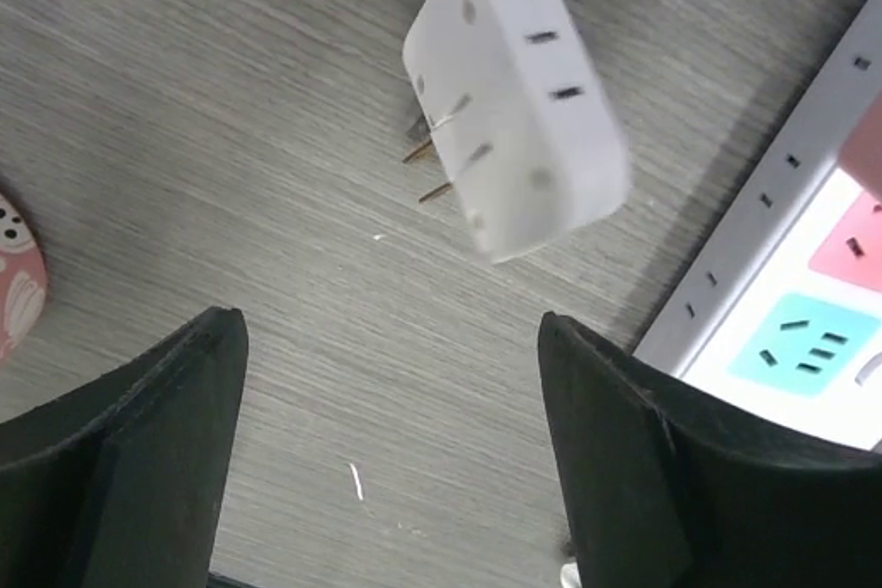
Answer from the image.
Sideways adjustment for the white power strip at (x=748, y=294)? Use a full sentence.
Seen from the wrist camera, the white power strip at (x=748, y=294) is offset from the fingertips by 10.1 centimeters to the right.
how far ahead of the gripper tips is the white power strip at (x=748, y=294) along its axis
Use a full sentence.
The approach depth from the fingertips to the white power strip at (x=748, y=294) is about 2.8 centimeters.
